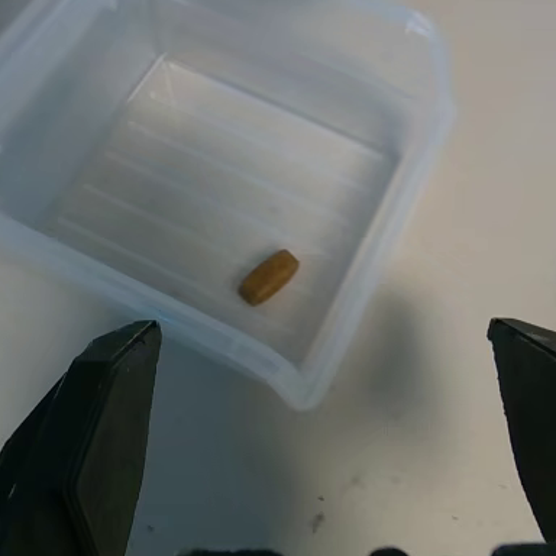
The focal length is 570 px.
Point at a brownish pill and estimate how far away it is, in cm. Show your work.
Position in the image: (265, 281)
Edge pixels: (243, 299), (293, 257)
Apparent span = √((293 − 243)² + (299 − 257)²) = 65 px
Actual span ≈ 2.0 cm
Distance = focal length × actual span ÷ apparent span = 570 × 2.0 ÷ 65 = 17.5 cm
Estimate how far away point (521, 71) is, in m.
0.218
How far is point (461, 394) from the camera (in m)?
0.172
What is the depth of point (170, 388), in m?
0.170
